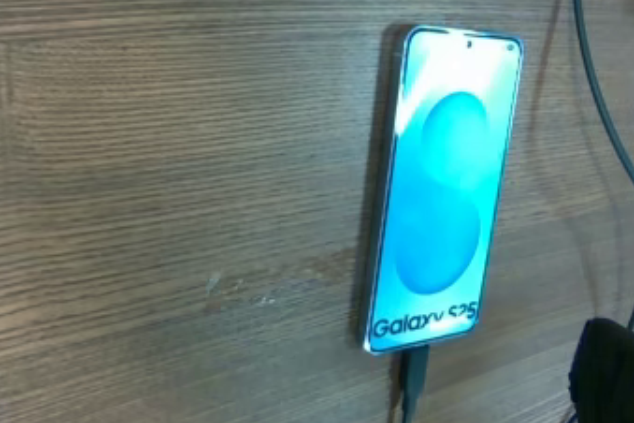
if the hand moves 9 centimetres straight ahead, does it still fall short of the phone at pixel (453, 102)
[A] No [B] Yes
B
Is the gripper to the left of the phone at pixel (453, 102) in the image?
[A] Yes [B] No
A
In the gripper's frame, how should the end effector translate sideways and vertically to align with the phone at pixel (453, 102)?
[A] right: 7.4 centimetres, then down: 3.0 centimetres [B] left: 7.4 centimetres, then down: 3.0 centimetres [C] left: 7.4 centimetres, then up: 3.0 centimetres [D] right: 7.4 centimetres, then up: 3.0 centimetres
A
